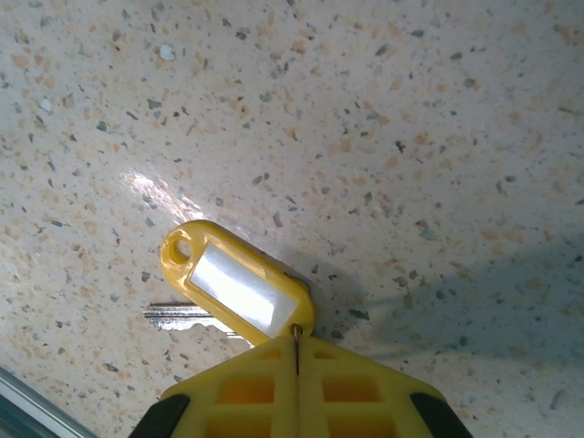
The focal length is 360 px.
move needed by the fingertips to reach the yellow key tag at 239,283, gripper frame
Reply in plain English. Should be 0.6 inches to the left, 0.5 inches up and 0.5 inches forward.
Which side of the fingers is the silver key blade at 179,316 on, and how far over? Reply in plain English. Maybe 1.4 inches to the left.
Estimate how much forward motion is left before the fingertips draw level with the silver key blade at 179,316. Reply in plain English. 0.6 inches in the pointing direction.
